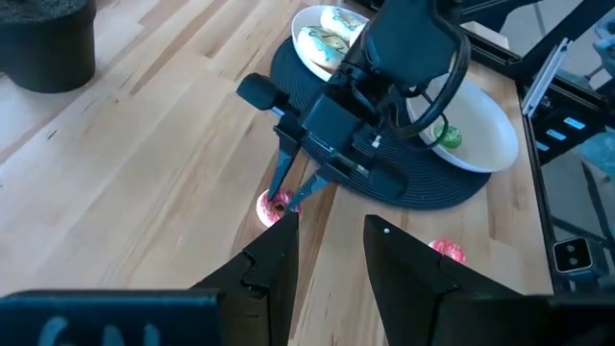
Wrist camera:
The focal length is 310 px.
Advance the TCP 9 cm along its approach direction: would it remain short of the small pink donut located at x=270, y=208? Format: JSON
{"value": true}
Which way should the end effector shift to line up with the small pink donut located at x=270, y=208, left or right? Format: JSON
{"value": "left"}
